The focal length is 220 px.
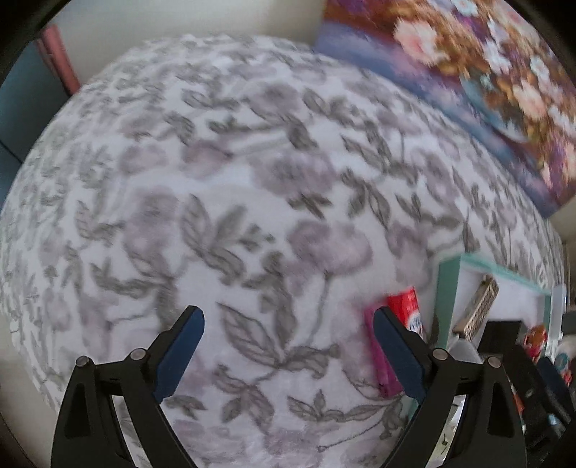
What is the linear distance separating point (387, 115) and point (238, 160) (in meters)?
0.20

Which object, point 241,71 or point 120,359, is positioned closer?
point 120,359

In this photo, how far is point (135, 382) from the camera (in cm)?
5.0

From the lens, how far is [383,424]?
13.5cm

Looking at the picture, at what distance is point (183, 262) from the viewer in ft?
0.53

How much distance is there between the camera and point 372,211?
7.23 inches

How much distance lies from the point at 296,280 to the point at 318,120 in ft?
0.56

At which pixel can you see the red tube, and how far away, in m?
[406,306], 0.144 m

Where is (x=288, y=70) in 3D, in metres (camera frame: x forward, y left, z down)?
(0.238, -0.001, -0.250)

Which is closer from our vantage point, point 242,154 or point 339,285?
point 339,285

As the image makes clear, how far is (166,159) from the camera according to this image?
185 millimetres

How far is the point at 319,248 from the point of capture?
17.2 cm

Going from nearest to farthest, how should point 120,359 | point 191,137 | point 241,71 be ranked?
point 120,359 < point 191,137 < point 241,71

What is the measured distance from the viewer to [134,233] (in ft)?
0.54

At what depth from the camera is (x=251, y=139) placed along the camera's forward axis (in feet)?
0.65

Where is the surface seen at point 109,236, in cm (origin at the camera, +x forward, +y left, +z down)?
(16.1, 16.9, -1.0)

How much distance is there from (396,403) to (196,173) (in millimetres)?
275

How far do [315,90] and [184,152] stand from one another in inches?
6.91
